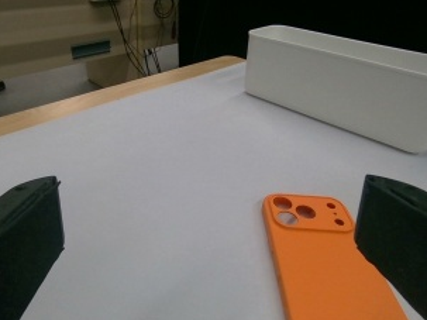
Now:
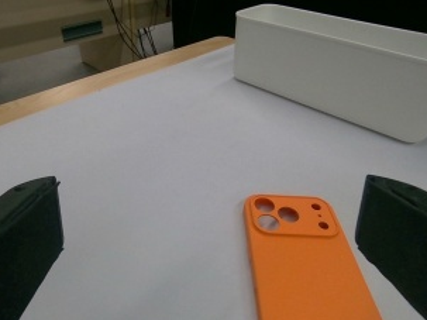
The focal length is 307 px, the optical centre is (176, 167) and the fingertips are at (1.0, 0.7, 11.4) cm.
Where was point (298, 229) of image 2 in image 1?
[316, 224]
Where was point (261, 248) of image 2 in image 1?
[282, 241]
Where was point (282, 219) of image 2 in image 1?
[300, 216]
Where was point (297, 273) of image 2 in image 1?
[318, 263]
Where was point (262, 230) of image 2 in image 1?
[283, 225]
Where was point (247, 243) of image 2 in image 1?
[267, 237]
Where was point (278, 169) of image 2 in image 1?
[292, 173]
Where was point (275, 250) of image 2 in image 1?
[296, 242]
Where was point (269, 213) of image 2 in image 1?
[288, 210]
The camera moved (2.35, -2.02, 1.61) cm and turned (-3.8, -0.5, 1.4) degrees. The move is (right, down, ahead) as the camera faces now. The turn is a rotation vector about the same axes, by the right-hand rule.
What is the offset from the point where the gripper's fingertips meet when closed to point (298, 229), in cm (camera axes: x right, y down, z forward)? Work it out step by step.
Same point in image 1: (316, 224)
Lens distortion: small
Corrected for the turn = (316, 224) rotated by (3.8, 0.5, -1.4) degrees = (319, 200)
Parallax in y = 200 − 229 = -29 px
Pixels from centre = 200 − 167 = 33 px
Depth = (focal length × move down − pixels from centre × move ahead) ÷ parallax = (307 × (-2.02) − 33 × 1.61) ÷ (-29) = (-620.14 − 53.13) ÷ (-29) = -673.27 ÷ (-29) = 23.2 cm
Right of the camera = (x − centre x) × depth ÷ focal length = (298 − 176) × 23.2 ÷ 307 = 9.2 cm
Down from the camera = (y − centre y) × depth ÷ focal length = (229 − 167) × 23.2 ÷ 307 = 4.7 cm
From the fingertips = (right, down, depth) − fingertips = (9.2, 4.7, 23.2) − (1.0, 0.7, 11.4) = (8.2, 4.0, 11.8) cm
Would the fingertips close on that exact spot? no
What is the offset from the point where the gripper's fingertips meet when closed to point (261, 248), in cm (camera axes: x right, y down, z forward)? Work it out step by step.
Same point in image 1: (282, 241)
Lens distortion: small
Corrected for the turn = (282, 241) rotated by (3.8, 0.5, -1.4) degrees = (285, 217)
Parallax in y = 217 − 248 = -31 px
Pixels from centre = 217 − 167 = 50 px
Depth = (focal length × move down − pixels from centre × move ahead) ÷ parallax = (307 × (-2.02) − 50 × 1.61) ÷ (-31) = (-620.14 − 80.5) ÷ (-31) = -700.64 ÷ (-31) = 22.6 cm
Right of the camera = (x − centre x) × depth ÷ focal length = (261 − 176) × 22.6 ÷ 307 = 6.3 cm
Down from the camera = (y − centre y) × depth ÷ focal length = (248 − 167) × 22.6 ÷ 307 = 6.0 cm
From the fingertips = (right, down, depth) − fingertips = (6.3, 6.0, 22.6) − (1.0, 0.7, 11.4) = (5.3, 5.3, 11.2) cm
Would the fingertips close on that exact spot? no
